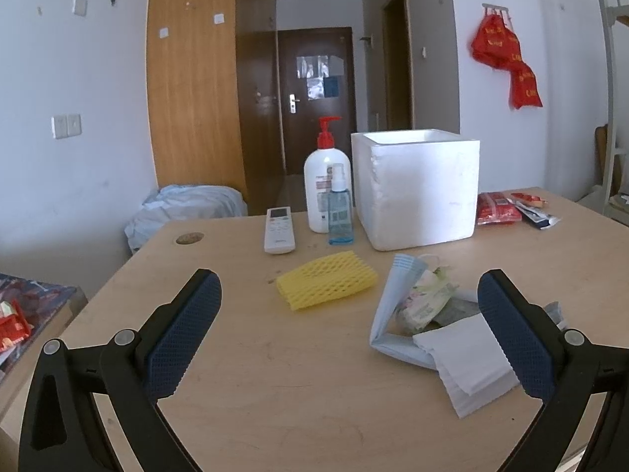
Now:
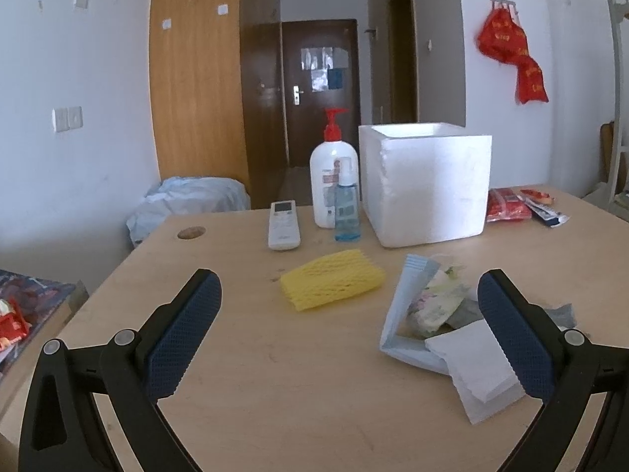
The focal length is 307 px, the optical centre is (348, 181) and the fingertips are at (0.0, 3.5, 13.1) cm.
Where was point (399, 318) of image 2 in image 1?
[388, 315]
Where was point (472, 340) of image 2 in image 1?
[460, 337]
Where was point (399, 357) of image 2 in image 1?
[389, 353]
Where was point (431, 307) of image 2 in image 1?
[419, 305]
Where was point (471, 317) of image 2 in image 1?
[459, 315]
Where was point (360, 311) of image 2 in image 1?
[355, 311]
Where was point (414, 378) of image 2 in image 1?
[403, 373]
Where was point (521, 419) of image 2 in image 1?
[510, 413]
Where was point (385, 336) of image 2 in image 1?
[375, 333]
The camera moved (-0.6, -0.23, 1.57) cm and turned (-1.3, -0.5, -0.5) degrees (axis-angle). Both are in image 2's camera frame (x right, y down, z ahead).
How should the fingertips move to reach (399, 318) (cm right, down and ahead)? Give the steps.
Same point in image 1: (388, 315)
Lens distortion: small
Corrected for the turn = (388, 315) rotated by (1.3, 0.5, 0.5) degrees = (389, 307)
Disparity in y = 307 - 318 = -11 px
Pixels from centre = 307 - 181 = 126 px
Depth = (focal length * move down - pixels from centre * move ahead) / disparity = (307 * (-0.23) - 126 * 1.57) / (-11) = (-70.61 - 197.82) / (-11) = -268.43 / (-11) = 24.4 cm
Right of the camera ≈ 4.4 cm
Down from the camera ≈ 11.8 cm
Offset = (right, down, depth) - fingertips = (4.4, 11.8, 24.4) - (0.0, 3.5, 13.1) = (4.4, 8.3, 11.3) cm
Between the fingers? no
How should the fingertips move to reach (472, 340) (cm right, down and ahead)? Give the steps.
Same point in image 1: (460, 337)
Lens distortion: too large to triangulate
Estimated depth ≈ 22.4 cm
Right of the camera ≈ 10.7 cm
Down from the camera ≈ 13.7 cm
Offset = (right, down, depth) - fingertips = (10.7, 13.7, 22.4) - (0.0, 3.5, 13.1) = (10.7, 10.2, 9.3) cm
Between the fingers? no
